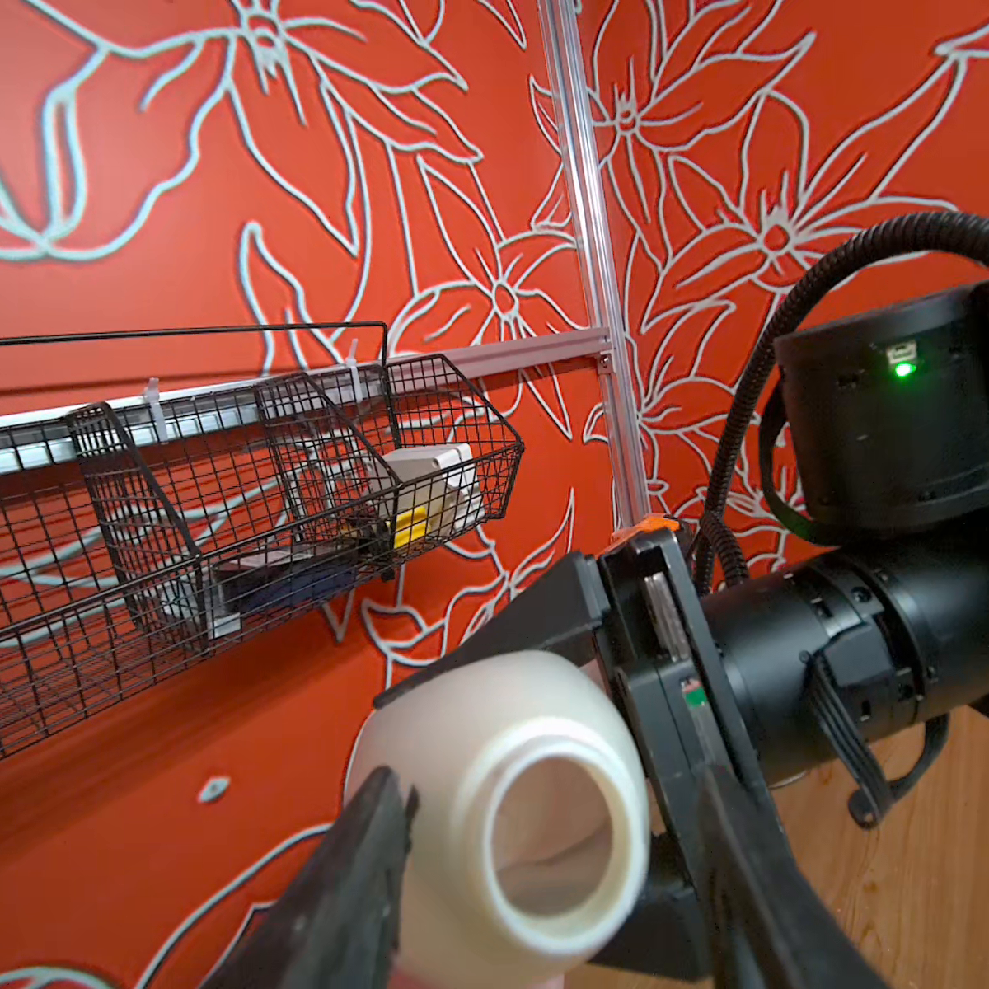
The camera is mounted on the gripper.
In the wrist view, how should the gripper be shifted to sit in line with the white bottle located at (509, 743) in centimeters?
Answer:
Left: 0.7 cm / up: 1.4 cm.
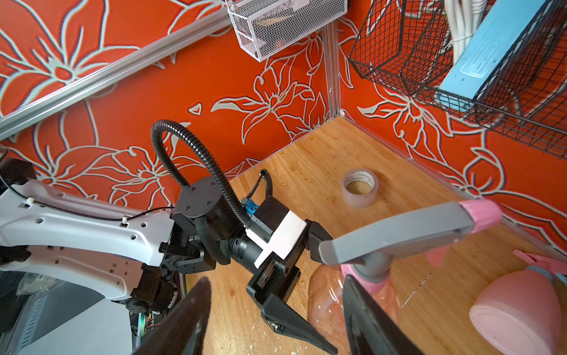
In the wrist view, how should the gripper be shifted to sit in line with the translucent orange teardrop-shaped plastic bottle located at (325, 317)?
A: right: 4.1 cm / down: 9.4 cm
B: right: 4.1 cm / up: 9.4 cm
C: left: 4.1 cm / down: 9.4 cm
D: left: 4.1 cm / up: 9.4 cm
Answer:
A
